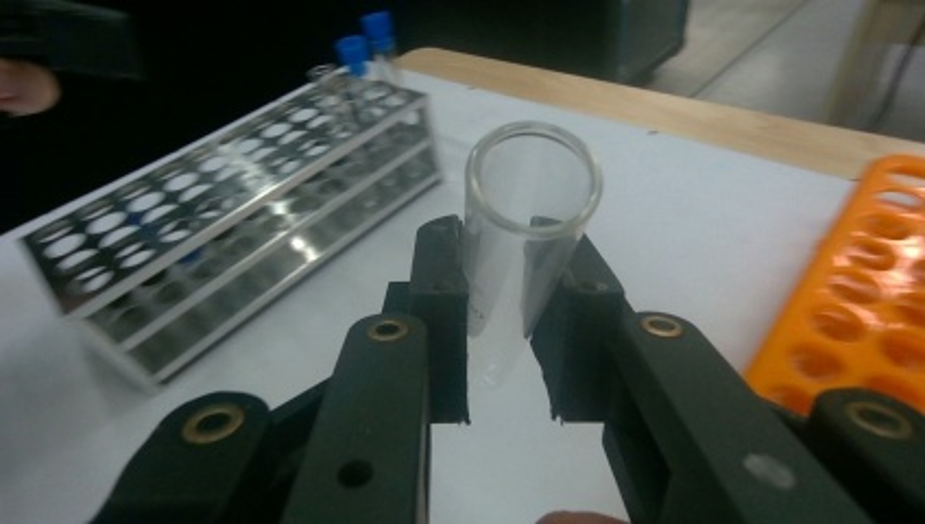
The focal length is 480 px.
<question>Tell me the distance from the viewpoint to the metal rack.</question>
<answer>Roughly 26.6 centimetres from the viewpoint.</answer>
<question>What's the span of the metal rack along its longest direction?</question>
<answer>I'd say 24.0 centimetres.</answer>
